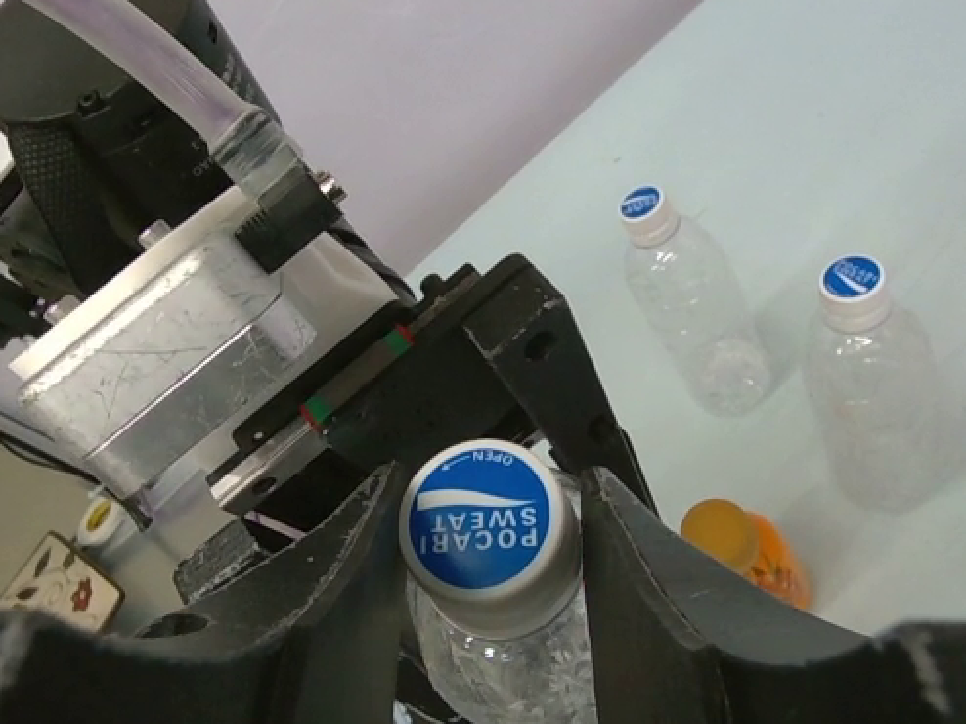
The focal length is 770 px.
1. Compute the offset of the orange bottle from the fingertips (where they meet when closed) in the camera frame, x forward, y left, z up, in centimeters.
(26.6, -13.0, -6.1)
